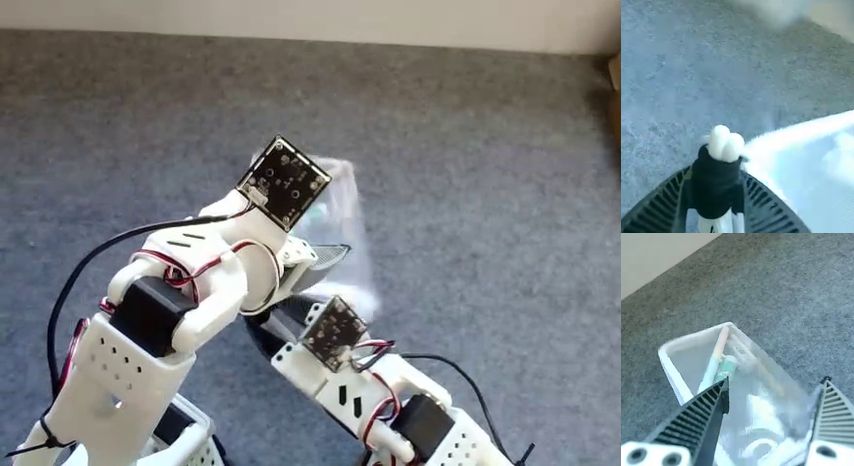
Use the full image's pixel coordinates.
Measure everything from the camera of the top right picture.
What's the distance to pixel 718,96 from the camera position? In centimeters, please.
Roughly 34.9cm.

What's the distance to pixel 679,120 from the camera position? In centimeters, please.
Roughly 30.7cm.

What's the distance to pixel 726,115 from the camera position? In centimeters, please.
Roughly 32.4cm.

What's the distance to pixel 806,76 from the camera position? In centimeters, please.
Roughly 41.1cm.

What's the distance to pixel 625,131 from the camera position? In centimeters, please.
Roughly 28.4cm.

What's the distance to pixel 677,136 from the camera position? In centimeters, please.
Roughly 28.8cm.

